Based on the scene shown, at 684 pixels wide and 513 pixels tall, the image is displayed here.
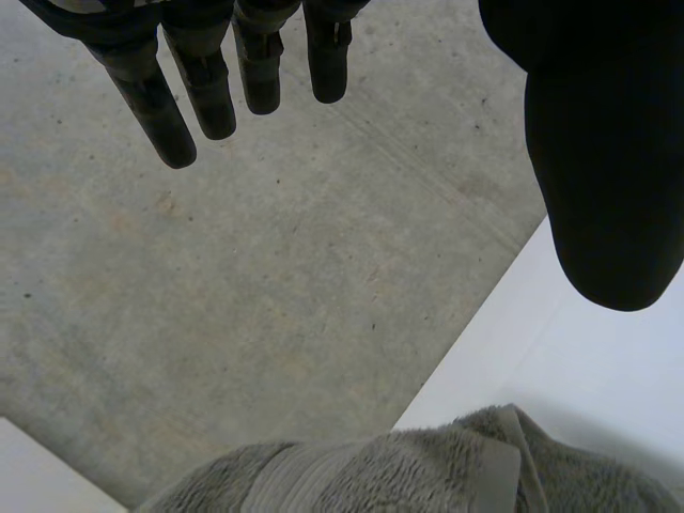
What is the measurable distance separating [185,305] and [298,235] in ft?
0.556

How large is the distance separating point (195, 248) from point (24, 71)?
313mm

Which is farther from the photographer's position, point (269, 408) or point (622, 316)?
point (269, 408)

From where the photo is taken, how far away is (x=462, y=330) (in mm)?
566

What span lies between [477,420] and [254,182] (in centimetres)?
43.2

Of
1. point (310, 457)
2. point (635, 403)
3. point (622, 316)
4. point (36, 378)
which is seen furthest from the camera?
point (36, 378)

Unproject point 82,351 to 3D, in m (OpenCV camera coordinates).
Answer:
(-0.324, 0.113, 0.518)

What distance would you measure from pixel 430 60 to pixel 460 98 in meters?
0.068

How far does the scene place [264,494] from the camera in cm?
17.1

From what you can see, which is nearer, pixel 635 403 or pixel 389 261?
pixel 635 403

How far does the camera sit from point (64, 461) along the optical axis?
506 millimetres

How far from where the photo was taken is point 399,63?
0.579m

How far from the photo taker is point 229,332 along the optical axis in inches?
21.13

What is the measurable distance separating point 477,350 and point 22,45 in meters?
0.681

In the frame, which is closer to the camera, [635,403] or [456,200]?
[635,403]

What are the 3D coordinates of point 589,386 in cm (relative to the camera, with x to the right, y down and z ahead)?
(17.2, 8.8, 29.1)

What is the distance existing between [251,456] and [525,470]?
0.122m

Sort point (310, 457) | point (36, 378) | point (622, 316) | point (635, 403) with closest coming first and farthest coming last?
point (310, 457) < point (635, 403) < point (622, 316) < point (36, 378)

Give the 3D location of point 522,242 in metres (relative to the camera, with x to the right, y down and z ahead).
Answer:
(0.249, -0.025, 0.582)

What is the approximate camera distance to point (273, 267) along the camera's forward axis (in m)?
0.547

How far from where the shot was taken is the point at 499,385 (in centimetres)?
39.3

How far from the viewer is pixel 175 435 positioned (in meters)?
0.524

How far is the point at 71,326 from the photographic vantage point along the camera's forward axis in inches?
20.41
